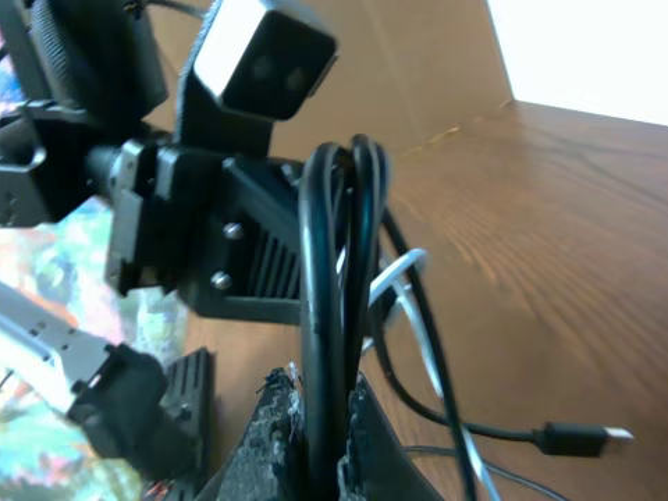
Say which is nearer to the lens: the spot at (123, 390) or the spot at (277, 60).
spot at (277, 60)
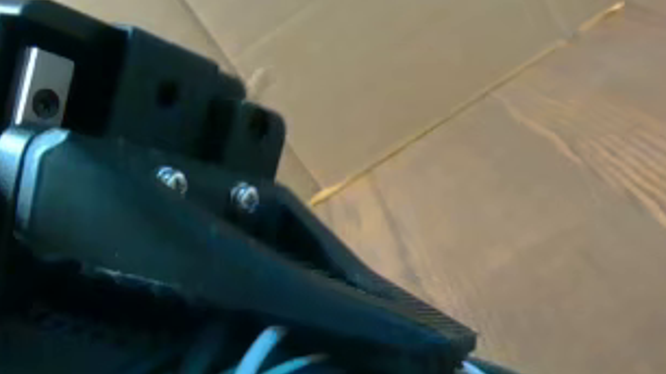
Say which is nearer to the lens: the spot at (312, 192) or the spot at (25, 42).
spot at (25, 42)
